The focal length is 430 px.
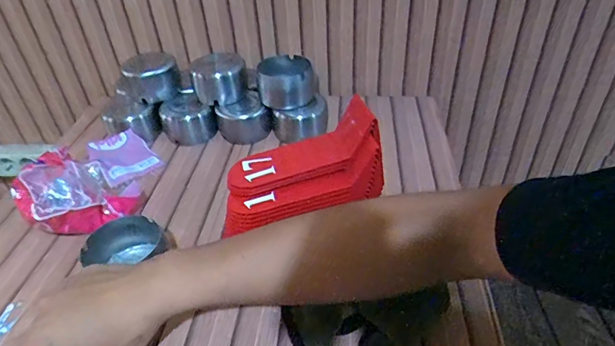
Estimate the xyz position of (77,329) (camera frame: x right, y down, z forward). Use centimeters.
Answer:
(-17.2, 11.7, 31.9)

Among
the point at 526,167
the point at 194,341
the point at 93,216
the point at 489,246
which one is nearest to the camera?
the point at 489,246

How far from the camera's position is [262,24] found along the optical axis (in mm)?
679

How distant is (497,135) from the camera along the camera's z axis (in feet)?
2.63

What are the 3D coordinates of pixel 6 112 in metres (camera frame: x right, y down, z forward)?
(-0.581, -0.116, 0.825)

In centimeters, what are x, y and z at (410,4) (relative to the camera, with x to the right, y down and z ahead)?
(15.6, -25.5, 64.6)

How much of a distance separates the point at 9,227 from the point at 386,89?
1.924ft

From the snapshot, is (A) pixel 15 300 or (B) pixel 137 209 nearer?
(A) pixel 15 300

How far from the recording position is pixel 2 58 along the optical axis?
76.2 cm

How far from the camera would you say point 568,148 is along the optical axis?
0.82 meters

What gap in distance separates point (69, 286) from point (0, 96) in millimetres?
649

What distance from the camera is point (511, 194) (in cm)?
30.2

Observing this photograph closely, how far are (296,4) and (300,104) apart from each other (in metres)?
0.16

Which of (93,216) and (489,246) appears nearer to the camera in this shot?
(489,246)

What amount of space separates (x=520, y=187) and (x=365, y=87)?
0.46 meters

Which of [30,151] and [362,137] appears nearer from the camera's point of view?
[362,137]

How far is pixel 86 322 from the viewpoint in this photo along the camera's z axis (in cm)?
32.1

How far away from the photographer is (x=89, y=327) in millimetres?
321

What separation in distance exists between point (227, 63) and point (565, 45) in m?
0.55

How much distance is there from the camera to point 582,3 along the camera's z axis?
0.64m

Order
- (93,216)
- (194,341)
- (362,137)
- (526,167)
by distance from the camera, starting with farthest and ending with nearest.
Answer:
(526,167), (93,216), (362,137), (194,341)

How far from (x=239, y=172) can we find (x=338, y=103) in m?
0.34

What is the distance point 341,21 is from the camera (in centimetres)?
67.7
